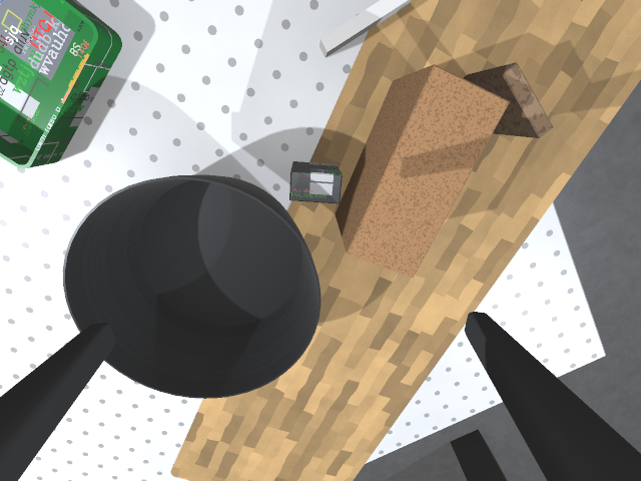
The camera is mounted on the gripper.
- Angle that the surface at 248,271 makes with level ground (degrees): 0
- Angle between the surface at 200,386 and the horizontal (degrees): 84
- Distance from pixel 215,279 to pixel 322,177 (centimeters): 14.1
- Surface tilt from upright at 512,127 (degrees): 0
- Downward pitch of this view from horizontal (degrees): 69
